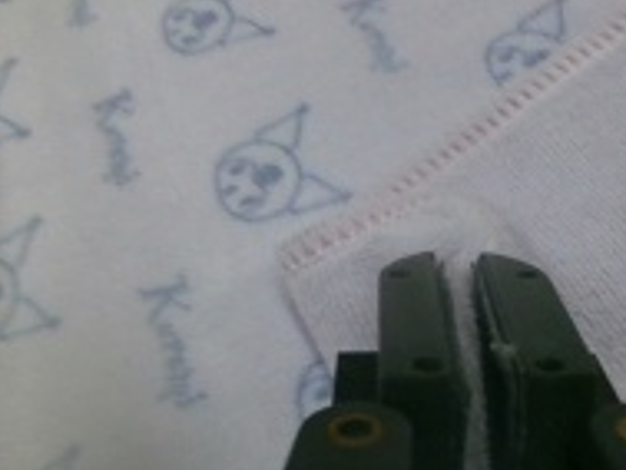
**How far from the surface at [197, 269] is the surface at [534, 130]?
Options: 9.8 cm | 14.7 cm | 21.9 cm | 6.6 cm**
6.6 cm

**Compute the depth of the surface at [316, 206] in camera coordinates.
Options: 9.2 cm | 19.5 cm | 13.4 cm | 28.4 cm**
13.4 cm

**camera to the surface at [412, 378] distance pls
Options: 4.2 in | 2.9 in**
2.9 in

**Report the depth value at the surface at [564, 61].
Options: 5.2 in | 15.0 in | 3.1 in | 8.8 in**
5.2 in

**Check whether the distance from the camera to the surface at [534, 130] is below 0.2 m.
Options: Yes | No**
Yes

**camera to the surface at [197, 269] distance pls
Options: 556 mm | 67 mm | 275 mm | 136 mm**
136 mm

